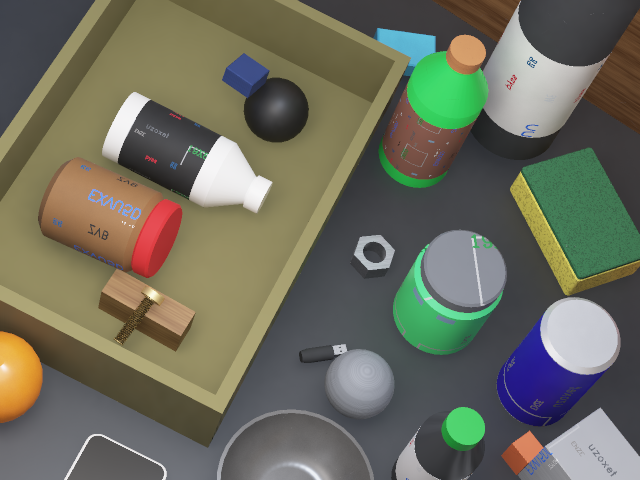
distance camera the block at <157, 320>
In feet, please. About 4.1 ft.
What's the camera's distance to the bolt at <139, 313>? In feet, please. About 4.1 ft.
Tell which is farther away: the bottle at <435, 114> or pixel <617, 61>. Pixel <617, 61>.
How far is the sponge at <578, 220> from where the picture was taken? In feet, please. About 4.5 ft.
